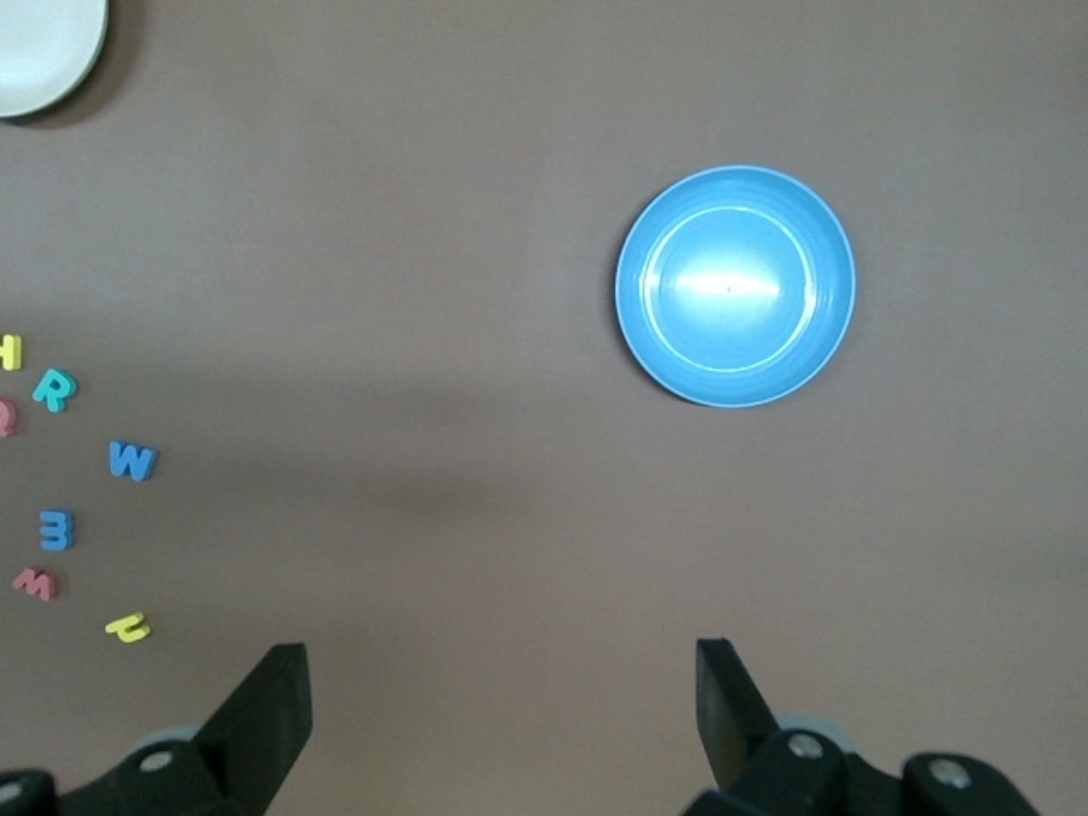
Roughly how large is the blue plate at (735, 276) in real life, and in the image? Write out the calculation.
True size ~ 19.5 cm
Opposite edges: (735, 167), (735, 407)
Apparent size = 407 - 167 = 240 px
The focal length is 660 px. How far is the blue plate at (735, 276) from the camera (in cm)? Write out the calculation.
Distance = focal length * true size / apparent size = 660 * 19.5 / 240 = 53.6 cm
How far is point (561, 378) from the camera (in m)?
0.576
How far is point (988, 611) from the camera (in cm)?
59.0
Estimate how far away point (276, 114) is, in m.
0.553
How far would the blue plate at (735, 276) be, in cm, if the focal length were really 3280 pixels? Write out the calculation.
Distance = focal length * true size / apparent size = 3280 * 19.5 / 240 = 266.5 cm
